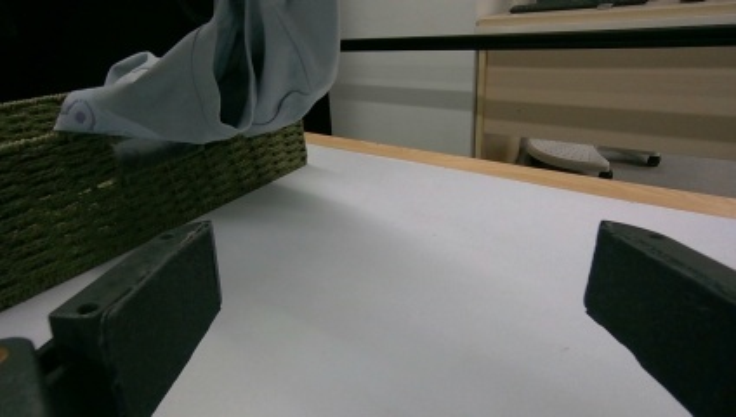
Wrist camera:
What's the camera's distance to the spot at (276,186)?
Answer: 46.9 centimetres
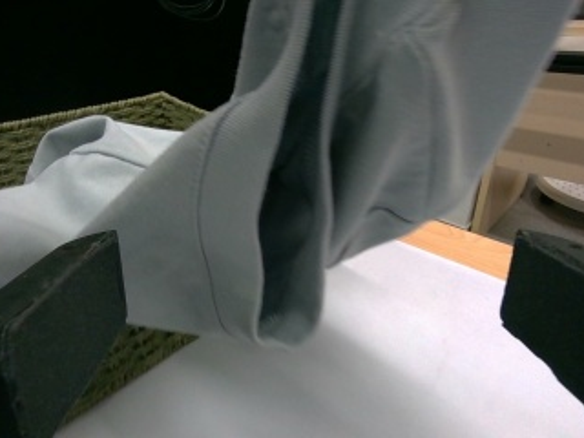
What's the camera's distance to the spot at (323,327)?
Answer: 29.3 centimetres
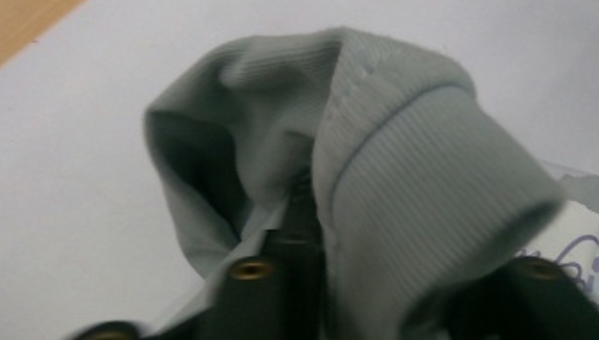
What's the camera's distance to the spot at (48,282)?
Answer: 23.6 centimetres
